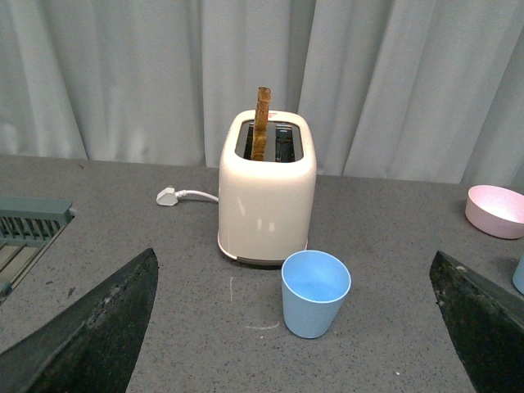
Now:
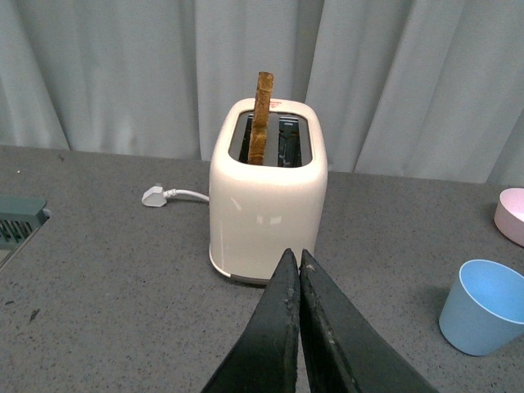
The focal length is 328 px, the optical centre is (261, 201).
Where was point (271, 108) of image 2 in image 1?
[269, 117]
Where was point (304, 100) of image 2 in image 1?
[297, 110]
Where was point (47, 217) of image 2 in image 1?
[73, 216]
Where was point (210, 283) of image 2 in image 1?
[219, 266]
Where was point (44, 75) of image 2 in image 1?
[69, 93]
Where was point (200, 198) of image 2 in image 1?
[207, 198]
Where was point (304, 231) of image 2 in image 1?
[298, 216]
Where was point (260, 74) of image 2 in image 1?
[260, 88]
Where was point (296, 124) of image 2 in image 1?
[290, 131]
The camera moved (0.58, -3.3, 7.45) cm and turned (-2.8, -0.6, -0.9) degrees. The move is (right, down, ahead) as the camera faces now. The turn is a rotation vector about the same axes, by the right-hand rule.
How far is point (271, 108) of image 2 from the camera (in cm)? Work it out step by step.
In image 1: (269, 117)
Lens distortion: small
With the camera's turn undone = (269, 117) rotated by (2.8, 0.6, 0.9) degrees = (274, 100)
Parallax in y = 100 − 108 = -8 px, too small to triangulate
Depth ≈ 45.4 cm
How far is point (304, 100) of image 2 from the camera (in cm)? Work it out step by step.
In image 1: (297, 110)
Lens distortion: small
With the camera's turn undone = (297, 110) rotated by (2.8, 0.6, 0.9) degrees = (303, 93)
Parallax in y = 93 − 100 = -7 px, too small to triangulate
Depth ≈ 58.4 cm
